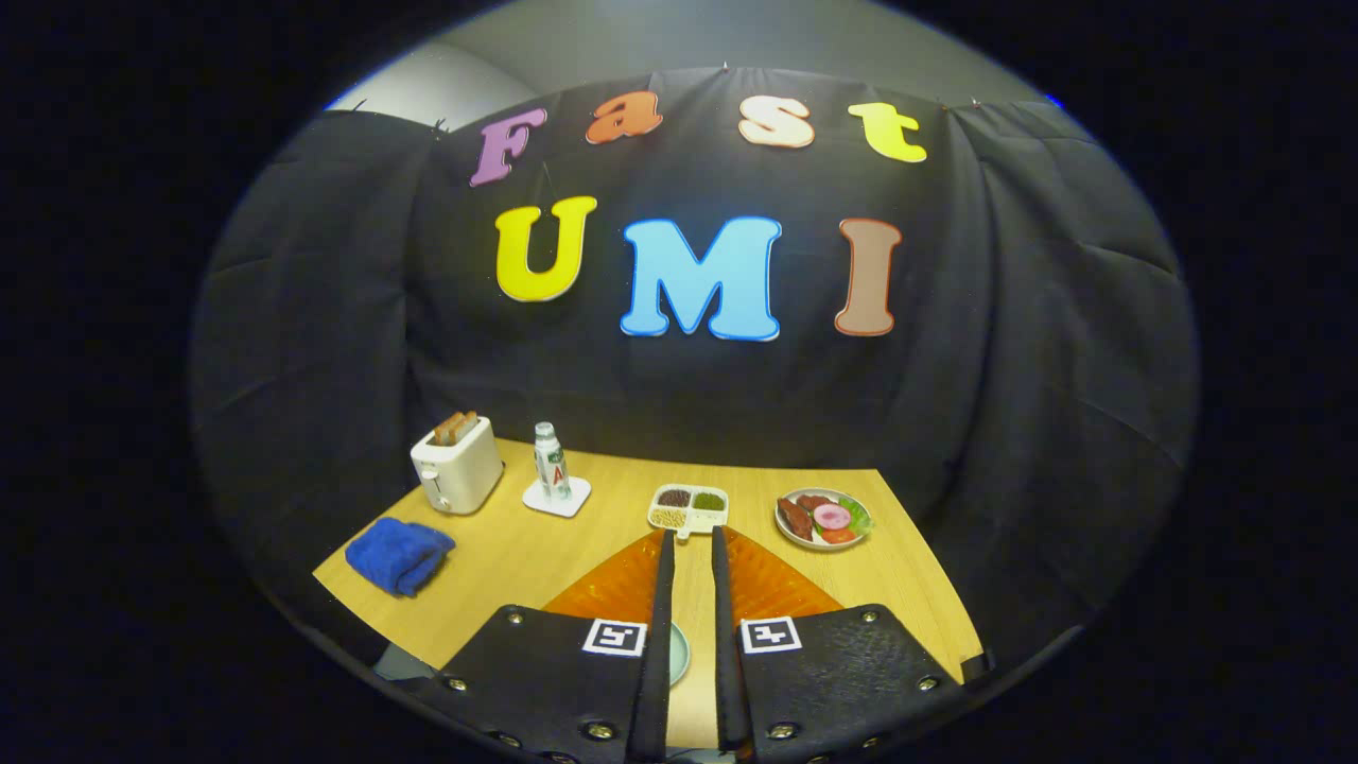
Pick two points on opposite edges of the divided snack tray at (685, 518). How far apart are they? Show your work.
Real size: about 15.9 cm
Edges: (647, 511), (728, 511)
Apparent size = 728 - 647 = 81 px
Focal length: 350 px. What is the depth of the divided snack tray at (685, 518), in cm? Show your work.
Distance from the camera = focal length * real size / apparent size = 350 * 15.9 / 81 = 68.7 cm
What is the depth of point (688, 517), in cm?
63.2
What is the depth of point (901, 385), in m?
0.722
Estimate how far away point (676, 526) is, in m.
0.601
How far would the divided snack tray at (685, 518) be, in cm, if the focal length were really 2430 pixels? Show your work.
Distance from the camera = focal length * real size / apparent size = 2430 * 15.9 / 81 = 477.0 cm
